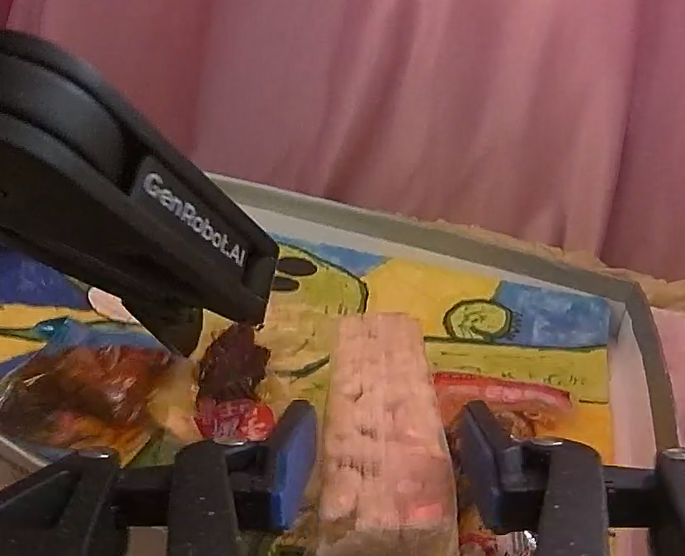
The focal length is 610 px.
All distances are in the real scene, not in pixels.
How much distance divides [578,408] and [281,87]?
1.306 feet

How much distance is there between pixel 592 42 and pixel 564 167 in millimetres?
107

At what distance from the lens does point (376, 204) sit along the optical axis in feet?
1.784

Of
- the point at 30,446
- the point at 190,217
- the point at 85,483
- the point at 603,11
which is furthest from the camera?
the point at 603,11

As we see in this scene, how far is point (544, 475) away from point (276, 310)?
219mm

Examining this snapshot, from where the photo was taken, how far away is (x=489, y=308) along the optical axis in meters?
0.324

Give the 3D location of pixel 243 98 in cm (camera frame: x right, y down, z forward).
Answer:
(-9.2, -16.4, 54.5)

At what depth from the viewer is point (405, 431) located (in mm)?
177

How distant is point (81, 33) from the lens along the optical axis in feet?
1.551

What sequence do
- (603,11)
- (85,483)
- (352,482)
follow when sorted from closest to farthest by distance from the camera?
1. (85,483)
2. (352,482)
3. (603,11)

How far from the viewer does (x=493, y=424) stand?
11.8cm

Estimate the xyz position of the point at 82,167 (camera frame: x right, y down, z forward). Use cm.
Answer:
(-4.0, -1.6, 8.7)

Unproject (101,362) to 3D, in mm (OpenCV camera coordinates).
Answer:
(-94, 33, 226)

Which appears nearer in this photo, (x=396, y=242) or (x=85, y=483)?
(x=85, y=483)

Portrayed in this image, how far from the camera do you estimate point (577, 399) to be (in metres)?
0.256

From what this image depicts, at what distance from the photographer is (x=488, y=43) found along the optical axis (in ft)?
1.501

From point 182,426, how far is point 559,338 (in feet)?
0.642

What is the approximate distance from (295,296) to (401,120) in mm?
248

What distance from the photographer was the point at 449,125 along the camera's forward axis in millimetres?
498

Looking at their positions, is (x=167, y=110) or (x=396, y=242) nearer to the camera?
(x=396, y=242)

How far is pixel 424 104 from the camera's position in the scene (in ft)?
1.630

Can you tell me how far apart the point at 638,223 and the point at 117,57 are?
47.6cm

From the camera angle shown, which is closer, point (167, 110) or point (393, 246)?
point (393, 246)
